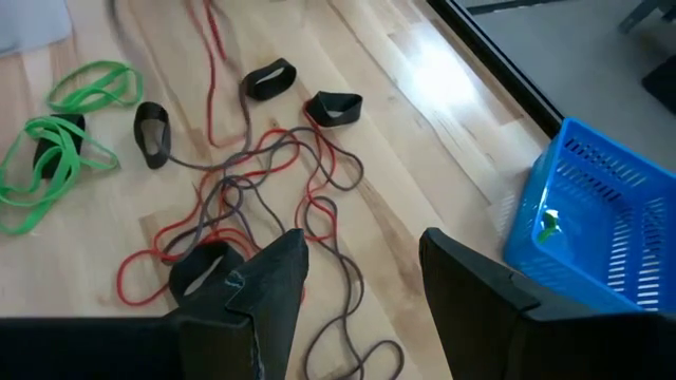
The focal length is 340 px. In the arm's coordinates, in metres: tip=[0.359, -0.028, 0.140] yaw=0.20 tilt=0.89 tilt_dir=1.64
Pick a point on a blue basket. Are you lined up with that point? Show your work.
Blue basket: pixel (604, 262)
Going straight down, the gripper lands at: (317, 321)
Error right in the image: about 0.256 m
Error up in the image: about 0.057 m
Image right, in the arm's axes = (cos(yaw), sin(yaw)) = (cos(0.20), sin(0.20)) = (0.980, 0.199)
Image up, in the arm's axes = (-sin(yaw), cos(yaw)) = (-0.199, 0.980)
Move = error right * image right + error up * image up = 0.256 * (0.980, 0.199) + 0.057 * (-0.199, 0.980) = (0.240, 0.107) m
Target = tip + move = (0.359, -0.028) + (0.240, 0.107) = (0.599, 0.079) m
Length of the move = sqrt(0.240^2 + 0.107^2) = 0.263 m
Lined up (within 0.02 m)? 0.263 >= 0.02, so no
